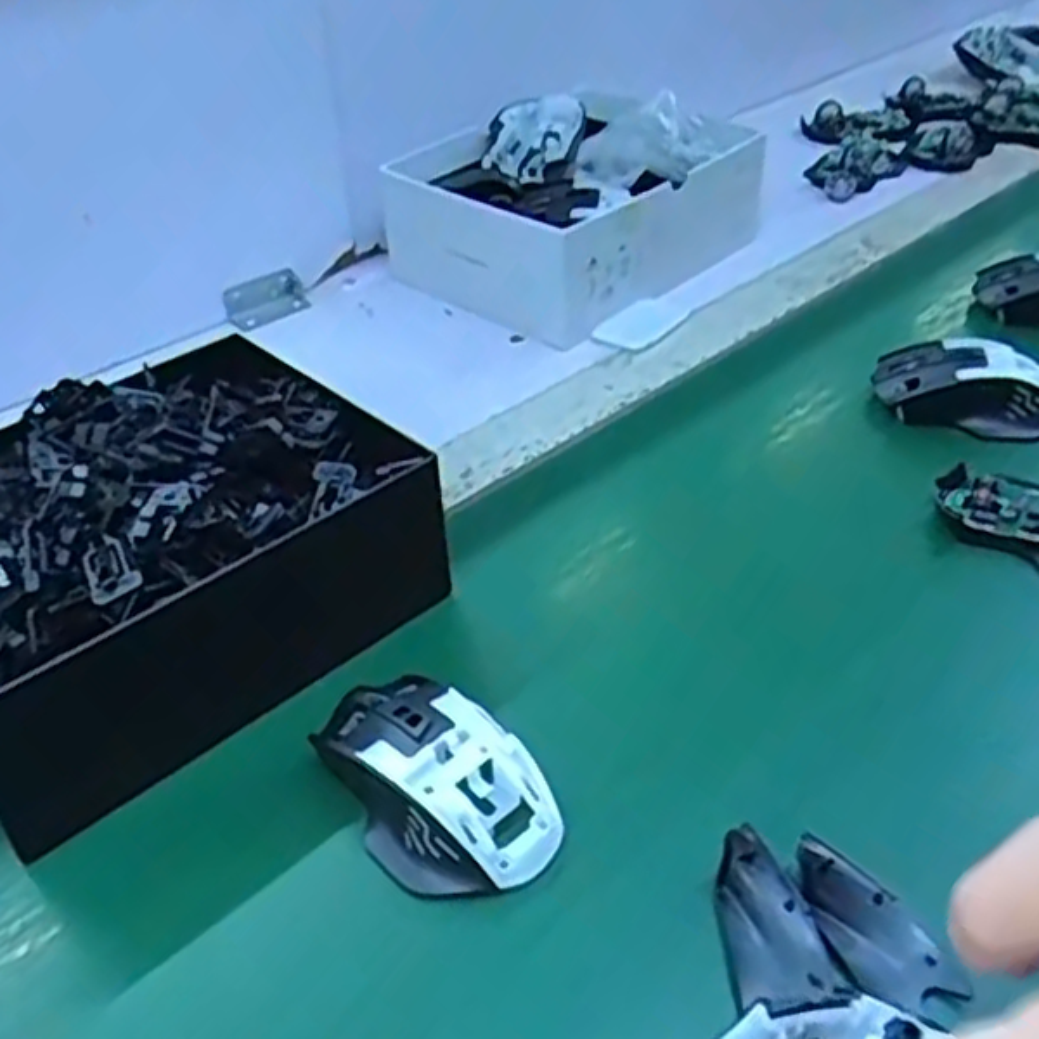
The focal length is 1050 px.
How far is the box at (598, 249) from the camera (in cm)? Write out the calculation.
Edge pixels: (386, 242), (759, 223)
Real size ≈ 29.7 cm
Size in the image = √((759 - 386)² + (242 - 223)²) = 373 px
Distance from the camera = focal length · real size / size in the image = 1050 · 29.7 / 373 = 83.6 cm
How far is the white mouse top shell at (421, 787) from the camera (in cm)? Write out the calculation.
Edge pixels: (394, 680), (504, 892)
Real size ≈ 9.8 cm
Size in the image = √((504 - 394)² + (892 - 680)²) = 239 px
Distance from the camera = focal length · real size / size in the image = 1050 · 9.8 / 239 = 43.1 cm
